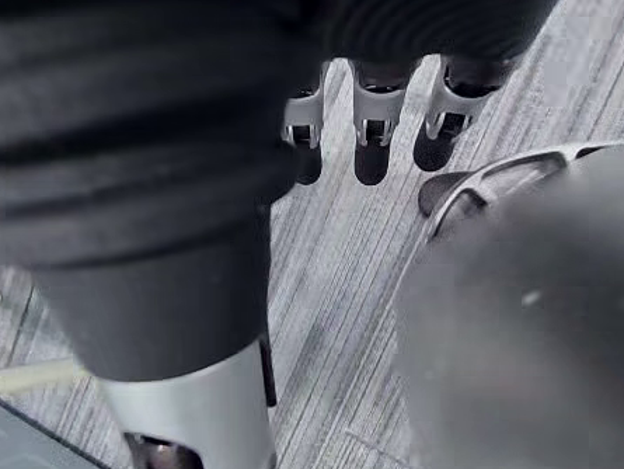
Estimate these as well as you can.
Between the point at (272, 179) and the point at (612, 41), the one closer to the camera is the point at (272, 179).
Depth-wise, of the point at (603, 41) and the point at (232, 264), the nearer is the point at (232, 264).
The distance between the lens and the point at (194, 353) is 6.1 centimetres.
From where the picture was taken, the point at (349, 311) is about 60.7 centimetres away.
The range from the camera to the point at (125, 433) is 6.9 centimetres.
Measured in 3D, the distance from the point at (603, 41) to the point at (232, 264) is 65.1 centimetres.
